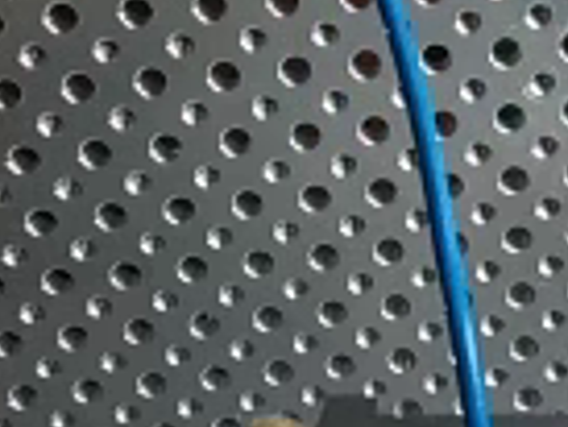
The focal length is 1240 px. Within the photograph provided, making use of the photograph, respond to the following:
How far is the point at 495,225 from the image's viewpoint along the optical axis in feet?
1.246

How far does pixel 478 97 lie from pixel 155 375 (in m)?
0.139

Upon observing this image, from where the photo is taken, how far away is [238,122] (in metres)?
0.373

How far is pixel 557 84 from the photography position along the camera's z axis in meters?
0.361

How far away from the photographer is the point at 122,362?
41.1 centimetres

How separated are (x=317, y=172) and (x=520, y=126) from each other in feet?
0.204

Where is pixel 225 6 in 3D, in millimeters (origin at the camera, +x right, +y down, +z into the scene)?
(-15, -58, 361)

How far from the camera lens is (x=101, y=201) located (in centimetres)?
38.5

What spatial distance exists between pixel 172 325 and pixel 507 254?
107 millimetres

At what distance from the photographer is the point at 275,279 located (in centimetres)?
39.2

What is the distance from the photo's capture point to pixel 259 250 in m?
0.390

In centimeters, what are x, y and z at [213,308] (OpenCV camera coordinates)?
(-2.2, 3.0, 39.8)

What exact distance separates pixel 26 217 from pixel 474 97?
13.7 centimetres

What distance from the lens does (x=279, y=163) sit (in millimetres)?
382

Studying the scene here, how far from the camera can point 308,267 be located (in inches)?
15.35

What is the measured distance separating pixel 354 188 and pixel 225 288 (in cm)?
5.4

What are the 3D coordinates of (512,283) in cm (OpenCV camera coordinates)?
(7.1, 2.2, 38.7)

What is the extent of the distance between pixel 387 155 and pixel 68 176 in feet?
0.304
